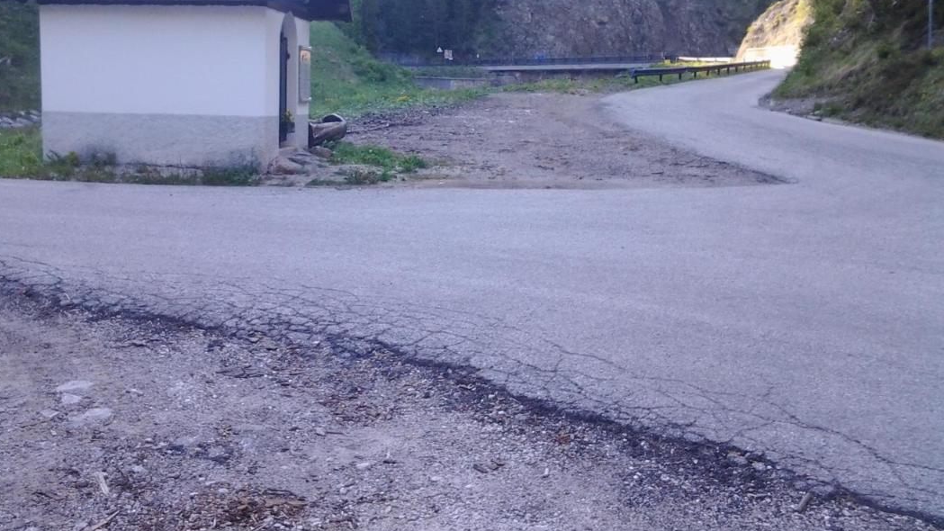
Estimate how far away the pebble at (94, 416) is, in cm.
541.8
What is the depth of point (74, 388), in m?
5.914
